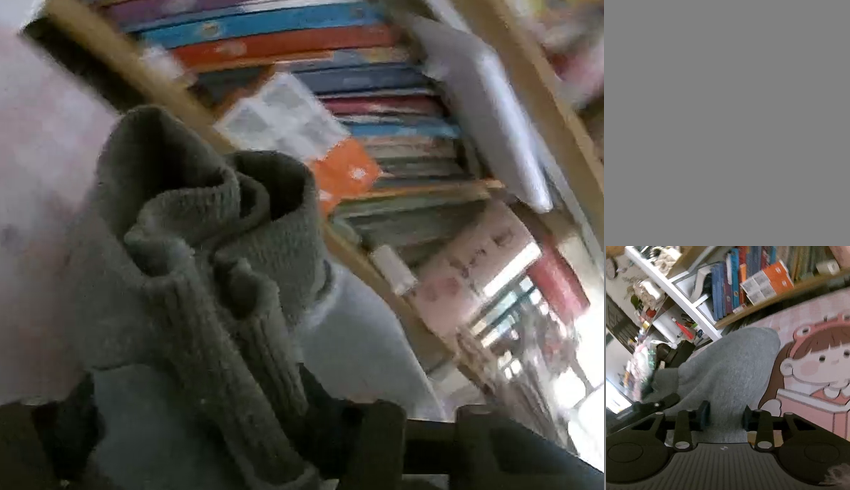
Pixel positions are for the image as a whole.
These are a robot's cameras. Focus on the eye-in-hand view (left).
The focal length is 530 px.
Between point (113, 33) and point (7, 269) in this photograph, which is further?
point (113, 33)

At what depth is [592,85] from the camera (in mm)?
546

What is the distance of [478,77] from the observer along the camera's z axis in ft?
1.482

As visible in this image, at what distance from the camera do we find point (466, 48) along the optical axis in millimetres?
443

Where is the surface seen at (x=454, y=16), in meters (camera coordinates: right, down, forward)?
(0.183, -0.256, 0.554)

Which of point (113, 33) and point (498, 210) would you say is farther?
point (498, 210)

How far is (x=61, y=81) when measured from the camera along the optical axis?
36.0 cm

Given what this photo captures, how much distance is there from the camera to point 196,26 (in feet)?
1.530

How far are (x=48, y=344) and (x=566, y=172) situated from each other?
0.684 meters

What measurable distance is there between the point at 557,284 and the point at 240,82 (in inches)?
22.35

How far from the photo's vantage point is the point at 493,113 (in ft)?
1.569

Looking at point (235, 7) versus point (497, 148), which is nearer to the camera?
point (235, 7)

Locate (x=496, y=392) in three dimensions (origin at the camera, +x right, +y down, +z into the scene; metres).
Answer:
(0.275, 0.198, 0.683)

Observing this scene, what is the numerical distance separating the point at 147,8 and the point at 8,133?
25.3 centimetres

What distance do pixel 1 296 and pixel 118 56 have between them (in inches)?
12.08

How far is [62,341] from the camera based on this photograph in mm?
185

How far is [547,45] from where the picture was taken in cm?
55.3
